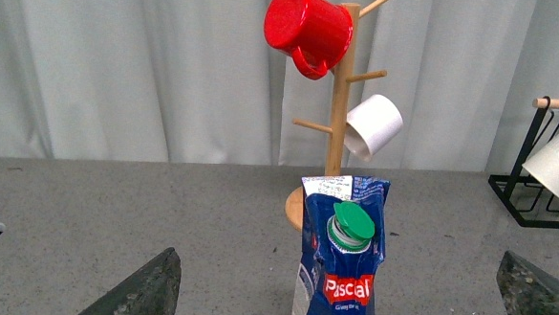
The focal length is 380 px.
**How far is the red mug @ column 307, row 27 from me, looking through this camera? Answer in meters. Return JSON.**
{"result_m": 0.376}

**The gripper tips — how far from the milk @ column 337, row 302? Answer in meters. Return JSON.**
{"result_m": 0.161}

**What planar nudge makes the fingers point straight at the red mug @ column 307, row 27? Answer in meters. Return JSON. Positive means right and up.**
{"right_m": -0.003, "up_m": 0.020}

